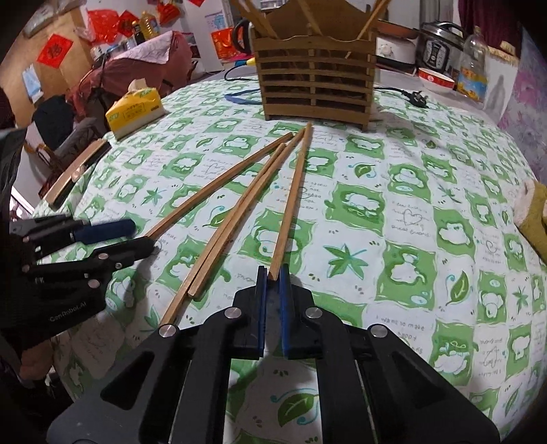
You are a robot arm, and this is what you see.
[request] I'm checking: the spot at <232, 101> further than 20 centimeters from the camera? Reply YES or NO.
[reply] YES
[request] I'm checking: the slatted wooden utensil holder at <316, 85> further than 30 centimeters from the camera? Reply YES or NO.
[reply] NO
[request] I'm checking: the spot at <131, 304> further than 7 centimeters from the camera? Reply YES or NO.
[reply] YES
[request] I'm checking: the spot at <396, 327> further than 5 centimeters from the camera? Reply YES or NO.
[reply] YES
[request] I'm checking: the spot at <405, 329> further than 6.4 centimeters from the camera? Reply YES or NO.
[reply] YES
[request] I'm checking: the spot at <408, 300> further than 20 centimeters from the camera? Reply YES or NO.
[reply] NO
